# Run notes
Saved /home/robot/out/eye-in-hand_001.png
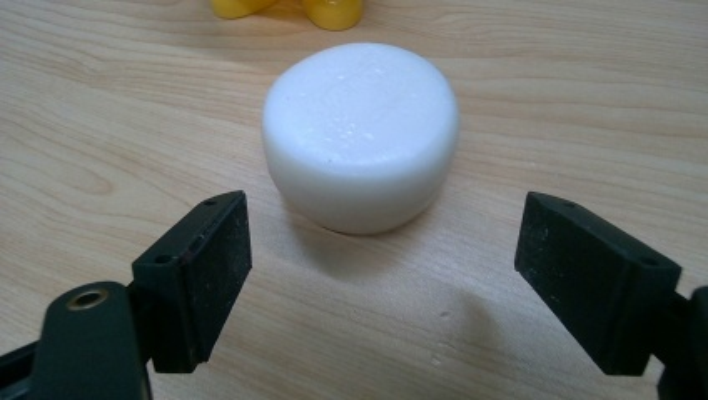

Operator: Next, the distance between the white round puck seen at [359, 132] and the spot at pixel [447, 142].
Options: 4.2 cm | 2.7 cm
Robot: 2.7 cm
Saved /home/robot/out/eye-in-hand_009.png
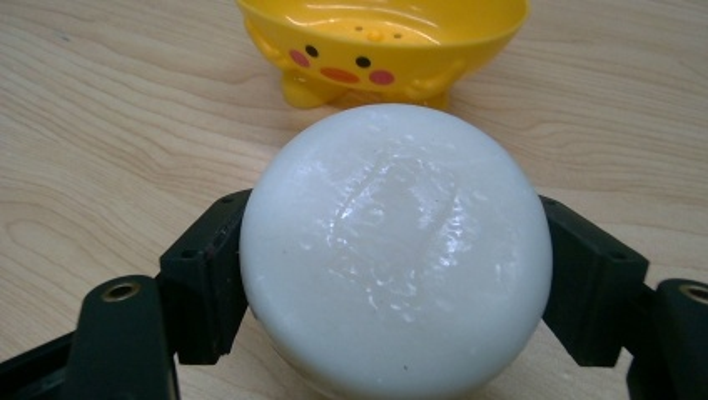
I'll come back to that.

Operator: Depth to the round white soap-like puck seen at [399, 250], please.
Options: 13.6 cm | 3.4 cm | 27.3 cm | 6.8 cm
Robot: 6.8 cm
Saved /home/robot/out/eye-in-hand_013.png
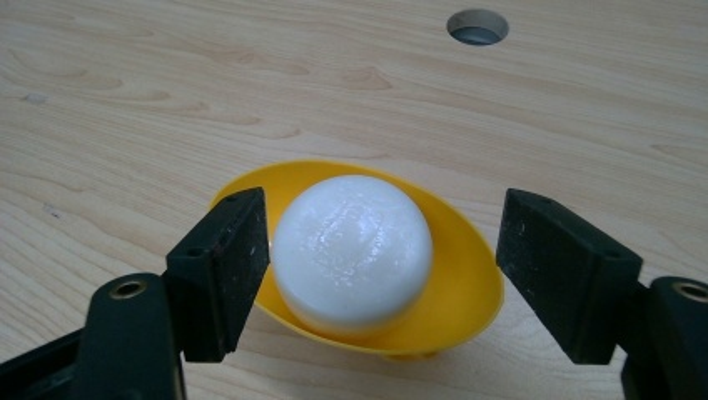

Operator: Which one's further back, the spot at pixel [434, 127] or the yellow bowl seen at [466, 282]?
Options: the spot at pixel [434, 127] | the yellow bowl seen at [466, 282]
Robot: the spot at pixel [434, 127]
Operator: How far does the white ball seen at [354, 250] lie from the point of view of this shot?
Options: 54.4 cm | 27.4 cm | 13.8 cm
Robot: 13.8 cm
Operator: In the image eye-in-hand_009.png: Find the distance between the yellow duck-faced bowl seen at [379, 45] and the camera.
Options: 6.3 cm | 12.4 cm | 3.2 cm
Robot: 12.4 cm
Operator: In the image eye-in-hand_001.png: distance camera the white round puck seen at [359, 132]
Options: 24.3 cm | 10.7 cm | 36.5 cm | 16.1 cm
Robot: 10.7 cm
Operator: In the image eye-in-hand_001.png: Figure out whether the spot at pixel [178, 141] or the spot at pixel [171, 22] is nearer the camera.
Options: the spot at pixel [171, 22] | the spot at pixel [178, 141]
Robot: the spot at pixel [178, 141]
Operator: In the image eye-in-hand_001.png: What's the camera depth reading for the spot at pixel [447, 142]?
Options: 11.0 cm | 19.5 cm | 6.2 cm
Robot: 11.0 cm
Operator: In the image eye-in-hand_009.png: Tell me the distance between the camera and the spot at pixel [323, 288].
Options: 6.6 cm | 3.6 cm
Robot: 6.6 cm
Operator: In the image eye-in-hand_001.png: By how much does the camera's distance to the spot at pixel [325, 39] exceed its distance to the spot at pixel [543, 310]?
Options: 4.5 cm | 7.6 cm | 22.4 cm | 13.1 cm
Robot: 7.6 cm
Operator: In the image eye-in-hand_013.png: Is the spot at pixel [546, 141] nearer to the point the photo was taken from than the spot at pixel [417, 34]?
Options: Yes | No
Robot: Yes
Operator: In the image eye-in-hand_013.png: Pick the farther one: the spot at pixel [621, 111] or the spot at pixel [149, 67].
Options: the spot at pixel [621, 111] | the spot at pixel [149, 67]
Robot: the spot at pixel [149, 67]
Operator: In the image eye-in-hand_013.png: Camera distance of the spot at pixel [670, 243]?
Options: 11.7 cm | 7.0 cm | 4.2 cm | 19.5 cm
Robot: 19.5 cm
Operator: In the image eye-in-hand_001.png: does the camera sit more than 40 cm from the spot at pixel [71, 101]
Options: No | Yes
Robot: No
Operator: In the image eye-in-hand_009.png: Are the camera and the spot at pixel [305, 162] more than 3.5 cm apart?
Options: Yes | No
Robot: Yes
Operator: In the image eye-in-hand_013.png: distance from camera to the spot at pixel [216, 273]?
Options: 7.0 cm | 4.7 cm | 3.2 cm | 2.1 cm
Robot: 7.0 cm
